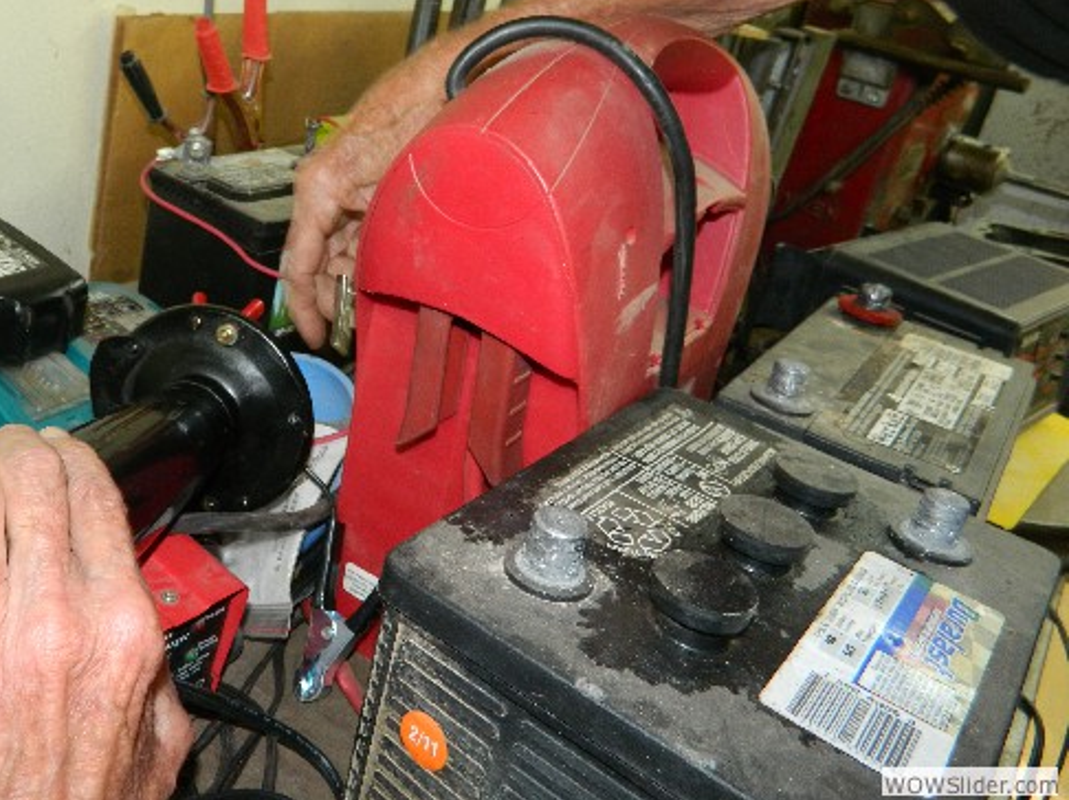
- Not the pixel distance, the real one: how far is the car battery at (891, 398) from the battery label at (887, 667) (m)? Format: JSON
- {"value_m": 0.29}
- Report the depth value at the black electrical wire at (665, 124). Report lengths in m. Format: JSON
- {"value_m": 0.72}
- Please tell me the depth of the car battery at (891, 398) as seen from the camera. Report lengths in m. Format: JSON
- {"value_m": 0.85}
